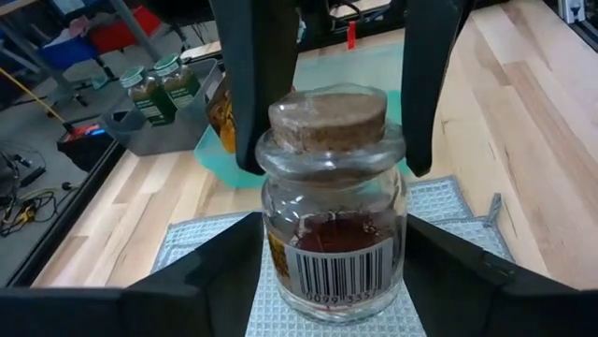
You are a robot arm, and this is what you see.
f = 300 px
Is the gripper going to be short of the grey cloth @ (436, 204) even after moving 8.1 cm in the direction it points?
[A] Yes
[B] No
[A]

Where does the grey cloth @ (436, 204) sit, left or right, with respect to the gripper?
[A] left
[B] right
[B]

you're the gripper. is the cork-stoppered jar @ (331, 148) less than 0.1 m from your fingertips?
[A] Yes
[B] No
[A]

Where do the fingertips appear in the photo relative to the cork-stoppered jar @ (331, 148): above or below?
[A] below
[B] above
[A]

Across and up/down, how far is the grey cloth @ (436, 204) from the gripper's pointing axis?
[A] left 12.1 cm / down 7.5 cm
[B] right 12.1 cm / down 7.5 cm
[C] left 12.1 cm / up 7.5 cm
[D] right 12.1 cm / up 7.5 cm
[B]

